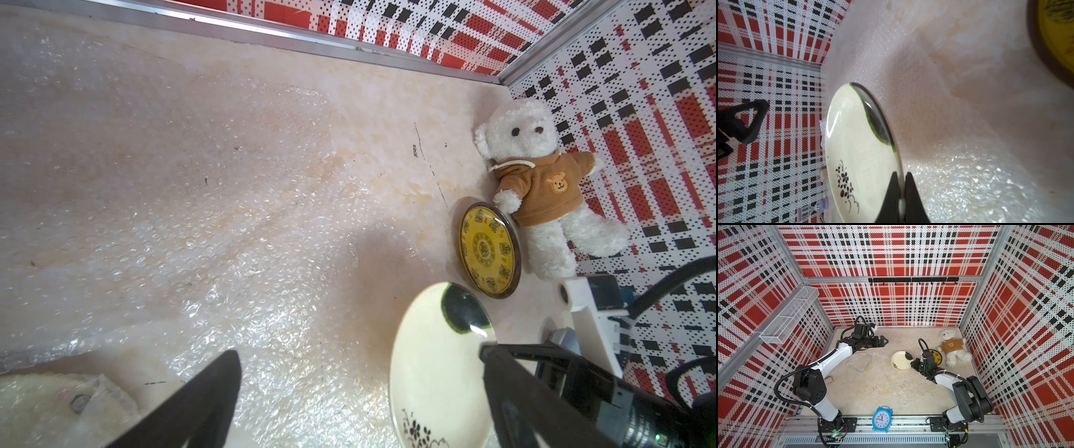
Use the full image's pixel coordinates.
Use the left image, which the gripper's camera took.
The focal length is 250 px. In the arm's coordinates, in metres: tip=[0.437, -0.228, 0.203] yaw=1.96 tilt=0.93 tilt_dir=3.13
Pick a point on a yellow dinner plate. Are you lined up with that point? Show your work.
Yellow dinner plate: at (489, 248)
Going straight down, the gripper lands at: (274, 338)
Gap right in the picture ≈ 0.344 m
Gap up in the picture ≈ 0.128 m
Picture right, in the arm's axes = (cos(yaw), sin(yaw)) = (cos(1.96), sin(1.96)) = (-0.379, 0.925)
Picture up, in the arm's axes = (-sin(yaw), cos(yaw)) = (-0.925, -0.379)
Move = gap right · picture right + gap up · picture up = 0.344 · (-0.379, 0.925) + 0.128 · (-0.925, -0.379) = (-0.249, 0.270) m
New position = tip + move = (0.437, -0.228) + (-0.249, 0.270) = (0.188, 0.042) m
Distance to move = √((-0.249)² + 0.270²) = 0.367 m
Lined up (within 0.02 m)? 0.367 ≥ 0.02, so no
